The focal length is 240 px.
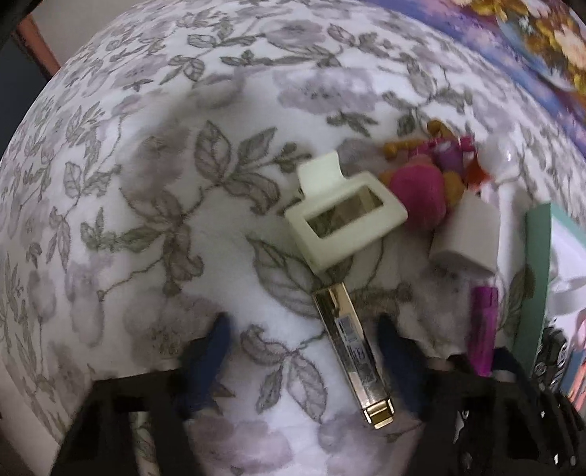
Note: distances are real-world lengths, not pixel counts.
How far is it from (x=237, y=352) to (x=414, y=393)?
0.090 meters

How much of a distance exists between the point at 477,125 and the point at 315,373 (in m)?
0.238

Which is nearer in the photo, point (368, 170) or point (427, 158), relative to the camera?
point (427, 158)

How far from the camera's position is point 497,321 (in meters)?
0.118

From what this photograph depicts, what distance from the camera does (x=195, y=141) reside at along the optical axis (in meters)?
0.148

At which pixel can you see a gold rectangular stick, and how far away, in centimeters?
(353, 354), 10.0 centimeters

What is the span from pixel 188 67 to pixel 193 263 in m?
0.185

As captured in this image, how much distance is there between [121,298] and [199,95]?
5.86 inches

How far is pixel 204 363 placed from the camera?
0.078m

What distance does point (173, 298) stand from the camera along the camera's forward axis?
0.125m

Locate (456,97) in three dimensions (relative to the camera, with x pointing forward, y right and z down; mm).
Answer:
(157, 145, -131)

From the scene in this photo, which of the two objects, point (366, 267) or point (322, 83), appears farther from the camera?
point (322, 83)

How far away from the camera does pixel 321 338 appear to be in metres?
0.120

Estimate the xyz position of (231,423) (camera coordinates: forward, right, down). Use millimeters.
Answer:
(107, -37, 106)

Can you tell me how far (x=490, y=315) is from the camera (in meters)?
0.111

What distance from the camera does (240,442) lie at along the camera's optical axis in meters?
0.104

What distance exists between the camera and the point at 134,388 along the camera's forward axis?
0.058 m

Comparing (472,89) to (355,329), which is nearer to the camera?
(355,329)
